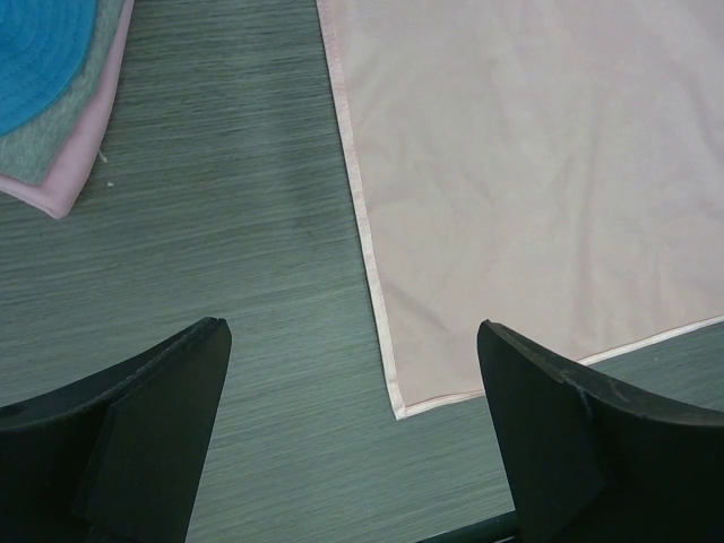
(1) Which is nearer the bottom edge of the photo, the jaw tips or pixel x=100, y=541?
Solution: Pixel x=100, y=541
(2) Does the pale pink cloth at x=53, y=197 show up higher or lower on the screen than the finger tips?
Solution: Higher
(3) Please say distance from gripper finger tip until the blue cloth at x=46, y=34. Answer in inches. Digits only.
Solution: 8.2
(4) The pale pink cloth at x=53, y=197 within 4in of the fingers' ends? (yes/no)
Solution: No
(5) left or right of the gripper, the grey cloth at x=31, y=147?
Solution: left
